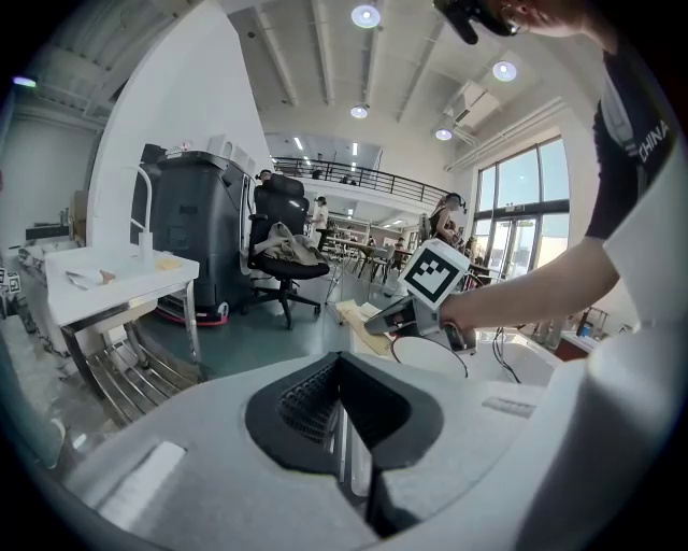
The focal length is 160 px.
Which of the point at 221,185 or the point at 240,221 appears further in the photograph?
the point at 240,221

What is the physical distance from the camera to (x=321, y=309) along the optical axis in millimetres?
1544

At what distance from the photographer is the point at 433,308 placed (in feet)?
0.590

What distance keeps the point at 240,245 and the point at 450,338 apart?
1285 millimetres

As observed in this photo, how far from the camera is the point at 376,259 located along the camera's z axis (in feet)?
11.118

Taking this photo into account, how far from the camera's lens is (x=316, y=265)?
3.940 feet

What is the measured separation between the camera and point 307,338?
1.042 meters

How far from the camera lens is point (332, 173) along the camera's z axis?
5.631 metres

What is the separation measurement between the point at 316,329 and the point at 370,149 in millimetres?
6646

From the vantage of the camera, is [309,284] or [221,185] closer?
[221,185]

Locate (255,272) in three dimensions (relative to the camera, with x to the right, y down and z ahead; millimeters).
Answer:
(-820, -15, 1450)

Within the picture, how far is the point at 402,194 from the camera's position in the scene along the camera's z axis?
5.517m

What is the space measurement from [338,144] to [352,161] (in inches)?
33.72

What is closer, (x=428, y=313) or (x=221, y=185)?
(x=428, y=313)

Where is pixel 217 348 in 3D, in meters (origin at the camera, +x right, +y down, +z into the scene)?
(-0.669, 0.401, 0.713)

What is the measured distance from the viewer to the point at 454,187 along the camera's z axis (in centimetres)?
524.4

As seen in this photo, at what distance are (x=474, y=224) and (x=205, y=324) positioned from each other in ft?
22.764
